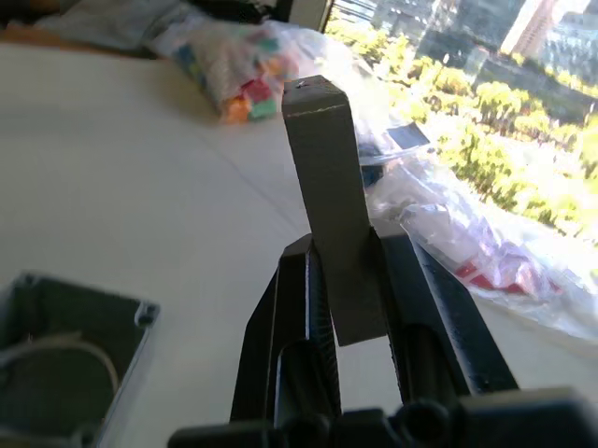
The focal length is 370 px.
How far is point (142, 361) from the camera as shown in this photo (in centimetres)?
18.4

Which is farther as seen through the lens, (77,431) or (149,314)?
(149,314)

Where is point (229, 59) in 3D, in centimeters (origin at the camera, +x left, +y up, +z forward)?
(9.7, 22.4, 49.9)

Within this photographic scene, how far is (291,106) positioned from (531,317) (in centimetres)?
36.9

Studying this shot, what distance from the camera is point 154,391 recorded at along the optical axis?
176mm

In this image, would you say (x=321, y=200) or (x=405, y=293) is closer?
(x=405, y=293)

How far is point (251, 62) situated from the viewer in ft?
1.657

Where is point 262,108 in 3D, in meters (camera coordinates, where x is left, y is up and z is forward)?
(0.051, 0.153, 0.490)

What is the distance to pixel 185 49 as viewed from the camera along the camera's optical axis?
49.5cm

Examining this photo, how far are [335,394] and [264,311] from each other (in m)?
0.020

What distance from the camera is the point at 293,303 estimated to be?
0.233 ft

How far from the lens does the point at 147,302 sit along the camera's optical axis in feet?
0.653

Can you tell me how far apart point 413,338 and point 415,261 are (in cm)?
1.8

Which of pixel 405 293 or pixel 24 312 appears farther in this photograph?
pixel 24 312

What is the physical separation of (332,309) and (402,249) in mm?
30

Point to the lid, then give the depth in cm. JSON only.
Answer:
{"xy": [332, 186], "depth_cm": 8.7}

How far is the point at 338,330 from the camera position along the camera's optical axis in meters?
0.101

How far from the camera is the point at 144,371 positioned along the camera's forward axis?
7.13 inches
